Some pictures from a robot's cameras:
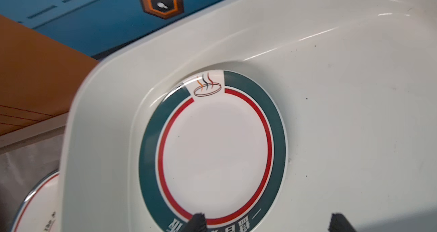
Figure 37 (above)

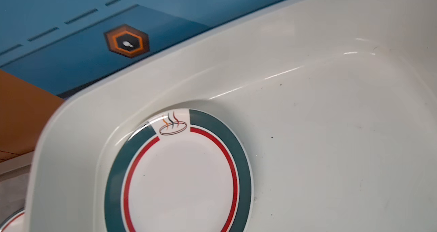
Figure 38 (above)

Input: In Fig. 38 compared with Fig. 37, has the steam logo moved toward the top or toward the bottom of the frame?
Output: Toward the bottom.
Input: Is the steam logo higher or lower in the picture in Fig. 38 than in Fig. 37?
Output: Lower.
